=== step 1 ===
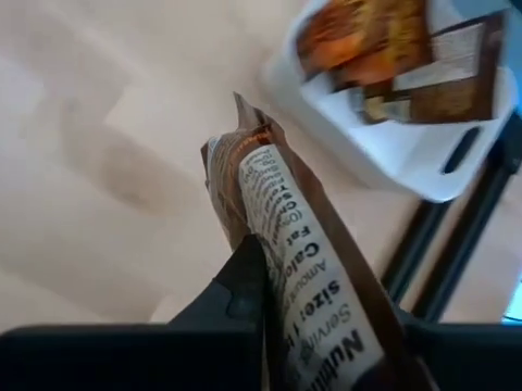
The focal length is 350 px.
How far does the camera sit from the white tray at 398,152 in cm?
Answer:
about 36.6 cm
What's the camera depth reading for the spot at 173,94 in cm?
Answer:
about 30.4 cm
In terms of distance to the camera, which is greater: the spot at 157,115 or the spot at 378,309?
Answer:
the spot at 157,115
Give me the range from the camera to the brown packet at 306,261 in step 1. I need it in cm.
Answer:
about 7.7 cm
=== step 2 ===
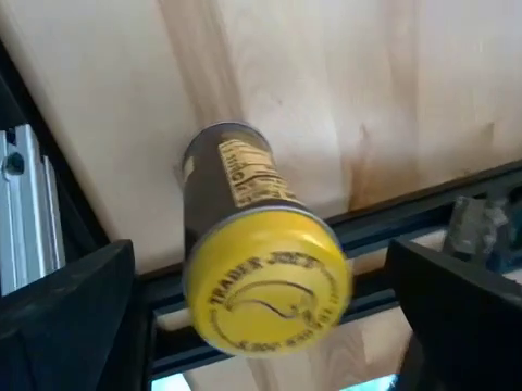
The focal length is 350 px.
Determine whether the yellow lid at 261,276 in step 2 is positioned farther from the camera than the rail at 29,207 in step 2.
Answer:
no
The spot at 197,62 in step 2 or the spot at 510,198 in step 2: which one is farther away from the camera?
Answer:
the spot at 510,198 in step 2
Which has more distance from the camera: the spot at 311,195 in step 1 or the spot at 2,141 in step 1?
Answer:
the spot at 2,141 in step 1
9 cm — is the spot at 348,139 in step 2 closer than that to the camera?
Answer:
no
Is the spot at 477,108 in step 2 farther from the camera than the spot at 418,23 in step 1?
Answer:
no
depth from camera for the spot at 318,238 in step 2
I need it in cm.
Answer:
about 9.8 cm
